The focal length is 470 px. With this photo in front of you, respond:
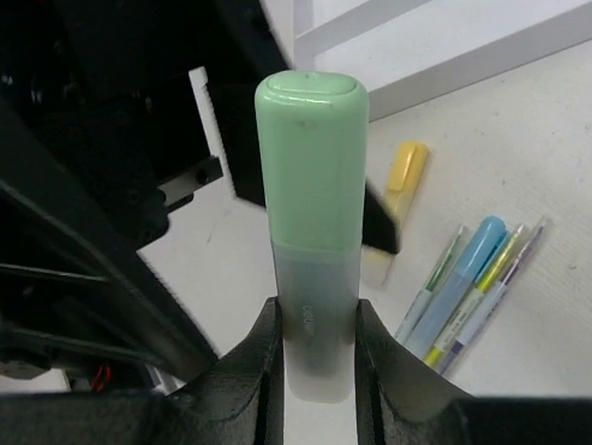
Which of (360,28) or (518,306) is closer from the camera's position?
(518,306)

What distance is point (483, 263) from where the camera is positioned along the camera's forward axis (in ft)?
1.014

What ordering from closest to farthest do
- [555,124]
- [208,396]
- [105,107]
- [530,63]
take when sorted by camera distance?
[208,396] → [105,107] → [555,124] → [530,63]

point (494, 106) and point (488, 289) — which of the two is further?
point (494, 106)

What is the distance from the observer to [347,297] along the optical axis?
128 mm

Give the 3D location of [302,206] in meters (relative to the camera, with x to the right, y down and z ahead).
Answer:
(0.001, -0.004, 0.108)

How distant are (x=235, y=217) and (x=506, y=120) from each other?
266 mm

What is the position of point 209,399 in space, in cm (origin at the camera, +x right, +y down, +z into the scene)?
(-1.4, 2.8, 7.5)

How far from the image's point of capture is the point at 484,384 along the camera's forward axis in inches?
11.48

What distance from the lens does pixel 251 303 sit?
0.432 m

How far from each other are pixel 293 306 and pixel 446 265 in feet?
0.755

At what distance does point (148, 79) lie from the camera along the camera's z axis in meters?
0.150

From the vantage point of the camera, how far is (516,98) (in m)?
0.343

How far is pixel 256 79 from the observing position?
0.147 meters

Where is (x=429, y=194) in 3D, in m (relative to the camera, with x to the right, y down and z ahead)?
(0.103, -0.022, 0.360)

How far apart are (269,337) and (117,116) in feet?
0.280

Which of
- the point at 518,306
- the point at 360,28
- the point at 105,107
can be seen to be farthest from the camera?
the point at 360,28

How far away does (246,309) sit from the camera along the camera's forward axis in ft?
1.421

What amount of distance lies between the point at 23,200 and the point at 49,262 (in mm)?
27

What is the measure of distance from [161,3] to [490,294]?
259 millimetres

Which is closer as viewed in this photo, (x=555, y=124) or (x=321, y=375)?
(x=321, y=375)

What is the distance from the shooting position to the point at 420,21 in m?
0.419

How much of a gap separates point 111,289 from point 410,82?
30.7 cm
